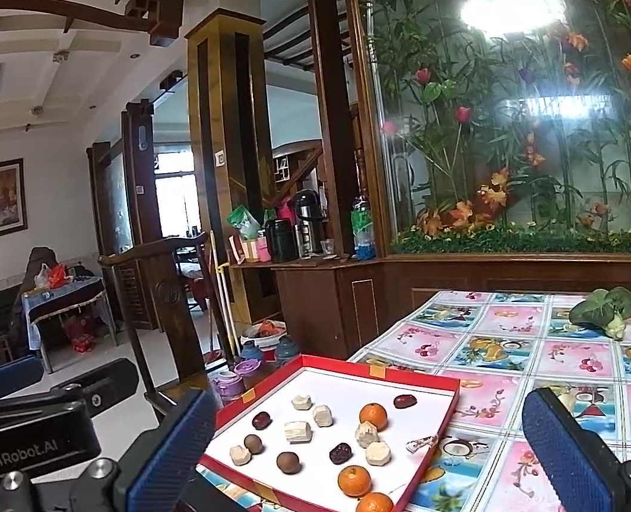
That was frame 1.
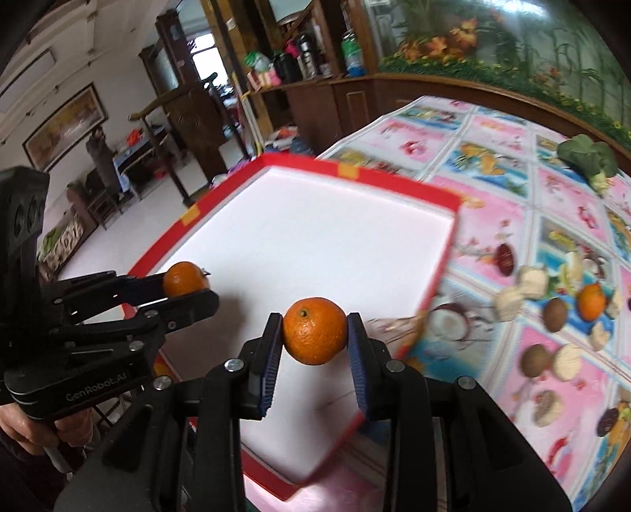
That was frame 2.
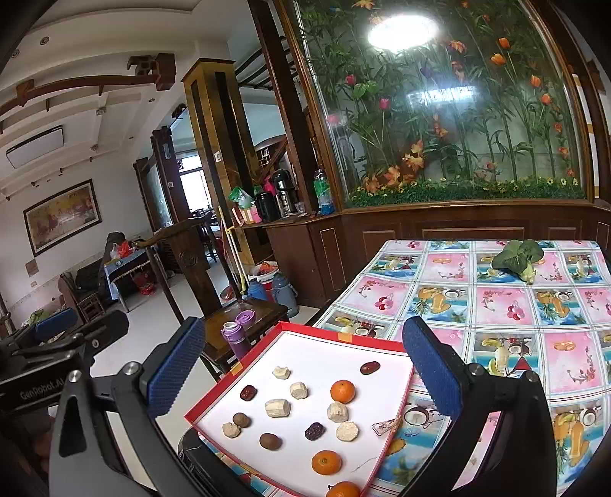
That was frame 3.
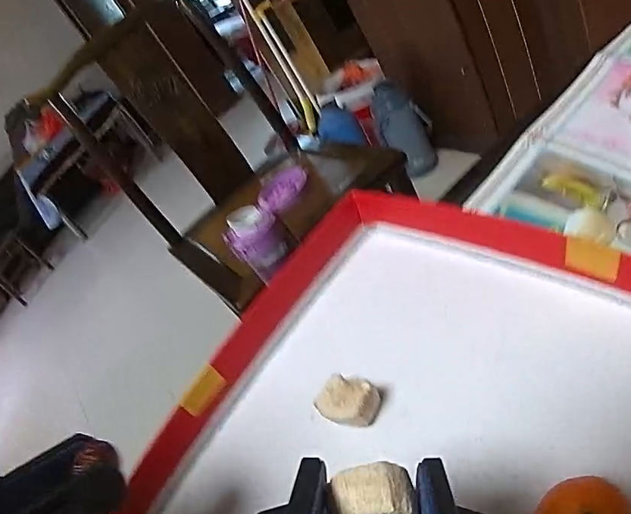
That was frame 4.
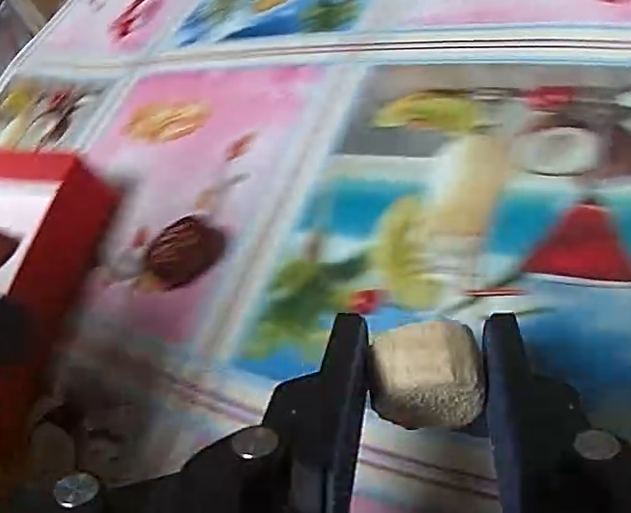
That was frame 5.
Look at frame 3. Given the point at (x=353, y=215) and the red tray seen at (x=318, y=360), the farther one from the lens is the point at (x=353, y=215).
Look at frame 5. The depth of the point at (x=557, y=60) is 184 mm.
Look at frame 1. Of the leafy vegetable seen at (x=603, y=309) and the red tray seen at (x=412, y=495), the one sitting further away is the leafy vegetable.
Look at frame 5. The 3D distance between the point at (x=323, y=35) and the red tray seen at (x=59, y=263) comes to 149 mm.
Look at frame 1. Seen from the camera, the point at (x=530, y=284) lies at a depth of 1330 mm.
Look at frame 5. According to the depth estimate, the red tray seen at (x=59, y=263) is 221 mm from the camera.
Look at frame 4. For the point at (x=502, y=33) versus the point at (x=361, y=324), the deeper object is the point at (x=502, y=33).
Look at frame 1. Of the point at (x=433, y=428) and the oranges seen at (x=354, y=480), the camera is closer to the oranges seen at (x=354, y=480).
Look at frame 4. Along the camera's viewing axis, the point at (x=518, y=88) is 1329 mm out.
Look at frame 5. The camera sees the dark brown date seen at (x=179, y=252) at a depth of 214 mm.
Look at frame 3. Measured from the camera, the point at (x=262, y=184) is 2151 mm away.
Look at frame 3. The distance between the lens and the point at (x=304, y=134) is 1630 mm.
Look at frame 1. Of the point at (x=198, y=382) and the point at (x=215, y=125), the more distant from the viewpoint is the point at (x=215, y=125).
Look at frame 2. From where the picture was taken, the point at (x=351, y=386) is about 135 mm away.
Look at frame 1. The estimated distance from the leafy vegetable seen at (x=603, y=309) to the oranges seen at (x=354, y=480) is 538 mm.
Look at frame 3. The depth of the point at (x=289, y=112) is 1516 mm.
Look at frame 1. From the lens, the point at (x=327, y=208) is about 1980 mm away.
